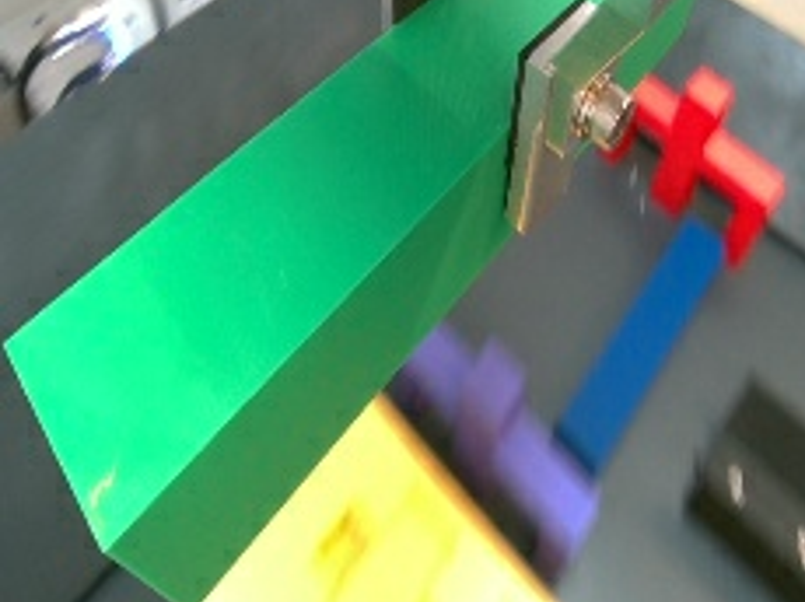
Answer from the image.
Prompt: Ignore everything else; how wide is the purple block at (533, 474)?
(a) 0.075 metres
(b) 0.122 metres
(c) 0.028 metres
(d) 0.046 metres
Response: d

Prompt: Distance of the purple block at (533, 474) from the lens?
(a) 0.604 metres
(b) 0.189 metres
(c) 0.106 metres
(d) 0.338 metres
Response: d

